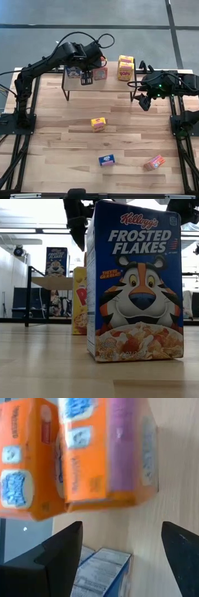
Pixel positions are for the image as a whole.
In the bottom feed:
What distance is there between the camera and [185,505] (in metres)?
0.18

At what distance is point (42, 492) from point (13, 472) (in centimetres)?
1.9

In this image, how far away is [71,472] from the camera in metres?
0.09

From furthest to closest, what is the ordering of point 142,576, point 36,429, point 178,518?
point 142,576 → point 178,518 → point 36,429

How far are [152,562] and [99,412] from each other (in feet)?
0.56

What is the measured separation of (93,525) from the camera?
0.736 feet

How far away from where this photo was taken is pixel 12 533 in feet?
5.68

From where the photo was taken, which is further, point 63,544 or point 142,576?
point 142,576

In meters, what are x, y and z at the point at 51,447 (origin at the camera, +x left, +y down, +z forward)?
(0.026, -0.027, 0.099)

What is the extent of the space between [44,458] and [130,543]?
0.15m

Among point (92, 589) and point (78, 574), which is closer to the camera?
point (92, 589)

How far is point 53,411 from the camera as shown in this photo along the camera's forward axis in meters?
0.10

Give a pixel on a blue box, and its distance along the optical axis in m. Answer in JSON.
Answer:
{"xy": [98, 572], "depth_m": 0.165}

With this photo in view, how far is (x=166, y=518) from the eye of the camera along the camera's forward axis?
0.19 meters

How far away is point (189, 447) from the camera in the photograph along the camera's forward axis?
0.17 metres

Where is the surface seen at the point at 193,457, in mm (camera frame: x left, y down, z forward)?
(-94, -40, 174)

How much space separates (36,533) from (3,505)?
1.61m

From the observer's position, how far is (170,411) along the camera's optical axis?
179mm
